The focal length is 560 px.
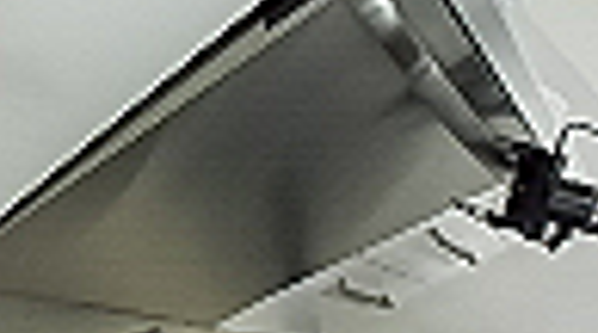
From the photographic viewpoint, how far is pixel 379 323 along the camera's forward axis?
1533 mm

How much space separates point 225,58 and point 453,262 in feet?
3.262

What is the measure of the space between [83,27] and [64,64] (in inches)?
1.93

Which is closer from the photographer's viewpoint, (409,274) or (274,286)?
(274,286)

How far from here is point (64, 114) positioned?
0.564 metres

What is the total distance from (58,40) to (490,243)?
1.140 metres

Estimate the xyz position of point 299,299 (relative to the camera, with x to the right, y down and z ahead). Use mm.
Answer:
(-3, 286, 1252)

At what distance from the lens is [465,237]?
1287mm

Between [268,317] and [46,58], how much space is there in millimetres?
915

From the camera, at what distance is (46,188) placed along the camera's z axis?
65.5cm

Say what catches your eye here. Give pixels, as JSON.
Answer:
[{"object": "dishwasher", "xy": [237, 181]}]

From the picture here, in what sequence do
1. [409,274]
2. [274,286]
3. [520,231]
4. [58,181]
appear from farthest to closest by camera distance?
[409,274]
[274,286]
[520,231]
[58,181]

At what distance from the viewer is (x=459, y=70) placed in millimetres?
690

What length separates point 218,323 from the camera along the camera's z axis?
48.15 inches

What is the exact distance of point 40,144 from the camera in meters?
0.593

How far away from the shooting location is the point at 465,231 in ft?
4.115

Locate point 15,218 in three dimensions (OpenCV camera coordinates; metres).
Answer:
(-0.358, 0.067, 0.684)

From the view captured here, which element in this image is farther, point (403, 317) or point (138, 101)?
point (403, 317)
